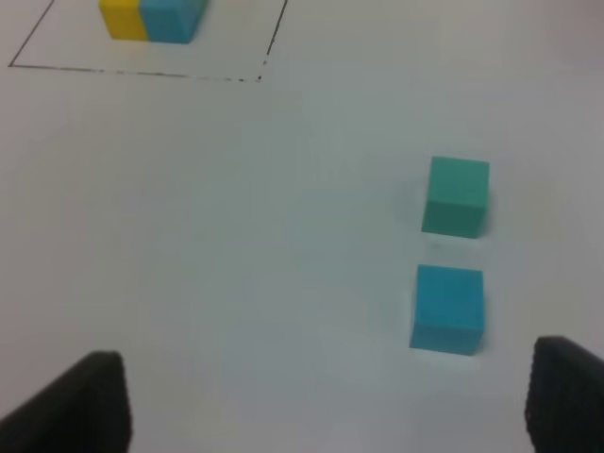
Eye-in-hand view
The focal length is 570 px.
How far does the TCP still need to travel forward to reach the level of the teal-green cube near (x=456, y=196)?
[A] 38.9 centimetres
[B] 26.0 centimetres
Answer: B
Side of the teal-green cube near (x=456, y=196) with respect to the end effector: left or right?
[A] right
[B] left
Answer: A
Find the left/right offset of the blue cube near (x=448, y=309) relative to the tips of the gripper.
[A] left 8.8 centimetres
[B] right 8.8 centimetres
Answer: B
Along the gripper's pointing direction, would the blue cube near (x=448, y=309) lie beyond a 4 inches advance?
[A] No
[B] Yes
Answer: B
